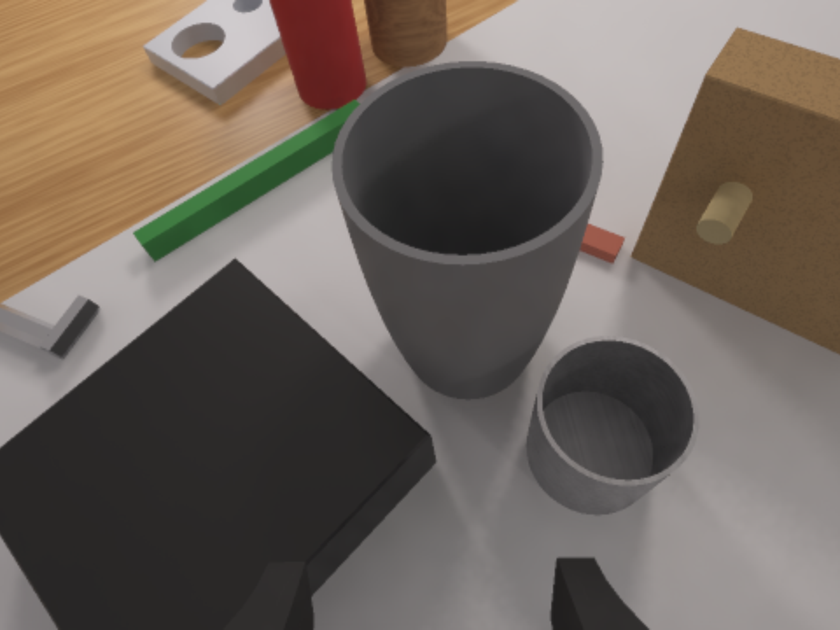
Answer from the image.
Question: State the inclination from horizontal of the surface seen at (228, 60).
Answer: 0 deg

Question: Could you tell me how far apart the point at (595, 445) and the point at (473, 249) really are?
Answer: 0.074 meters

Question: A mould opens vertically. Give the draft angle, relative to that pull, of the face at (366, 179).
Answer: 1 deg

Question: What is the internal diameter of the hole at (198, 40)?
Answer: 0.027 meters

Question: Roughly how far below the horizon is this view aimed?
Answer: 61 deg

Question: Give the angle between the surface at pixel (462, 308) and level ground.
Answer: 89 deg

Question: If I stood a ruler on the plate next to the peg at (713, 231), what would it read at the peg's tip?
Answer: 0.015 meters

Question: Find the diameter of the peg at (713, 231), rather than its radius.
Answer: 0.009 meters

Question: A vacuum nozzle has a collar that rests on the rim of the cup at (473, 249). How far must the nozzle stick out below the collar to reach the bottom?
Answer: 0.090 meters

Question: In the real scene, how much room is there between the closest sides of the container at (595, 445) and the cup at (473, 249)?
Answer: 0.007 meters

